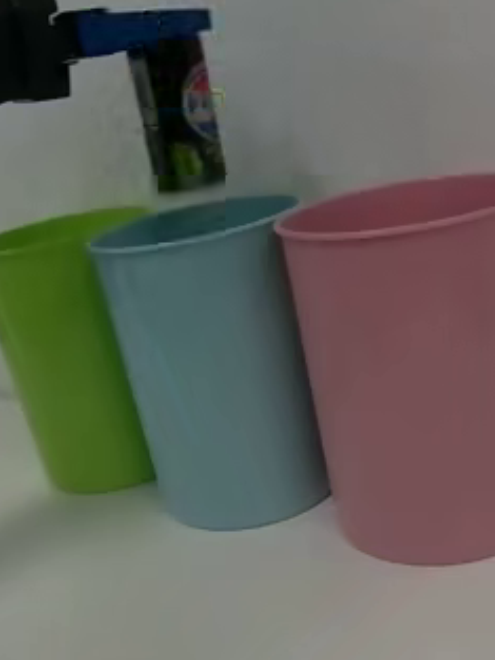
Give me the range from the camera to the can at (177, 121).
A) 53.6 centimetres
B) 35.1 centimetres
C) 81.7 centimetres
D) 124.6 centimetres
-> A
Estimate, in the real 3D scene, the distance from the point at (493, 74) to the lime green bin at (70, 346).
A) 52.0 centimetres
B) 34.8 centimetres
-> B
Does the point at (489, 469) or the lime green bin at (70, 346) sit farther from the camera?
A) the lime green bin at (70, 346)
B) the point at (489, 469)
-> A
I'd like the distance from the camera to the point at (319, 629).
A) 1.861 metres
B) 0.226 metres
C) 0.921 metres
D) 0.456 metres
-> D
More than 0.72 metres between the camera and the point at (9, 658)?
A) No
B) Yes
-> A
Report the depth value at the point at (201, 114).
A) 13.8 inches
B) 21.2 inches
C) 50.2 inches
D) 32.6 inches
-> B
